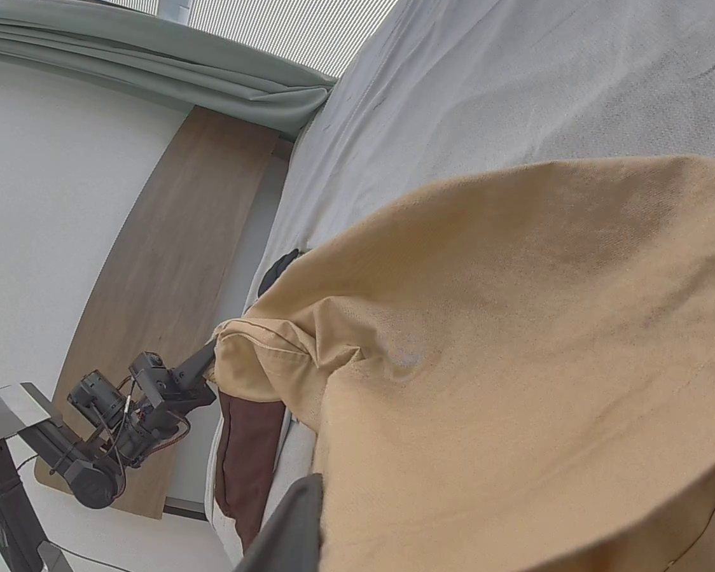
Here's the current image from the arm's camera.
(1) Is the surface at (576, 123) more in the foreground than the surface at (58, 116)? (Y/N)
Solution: Y
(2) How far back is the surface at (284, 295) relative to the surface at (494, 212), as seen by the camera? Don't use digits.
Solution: Eleven centimetres
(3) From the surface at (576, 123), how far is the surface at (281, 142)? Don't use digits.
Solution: One hundred thirty-eight centimetres
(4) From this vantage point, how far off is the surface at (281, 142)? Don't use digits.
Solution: One hundred thirty-seven centimetres
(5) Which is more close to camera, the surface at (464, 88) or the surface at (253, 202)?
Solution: The surface at (464, 88)
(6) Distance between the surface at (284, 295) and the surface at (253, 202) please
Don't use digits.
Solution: One hundred three centimetres
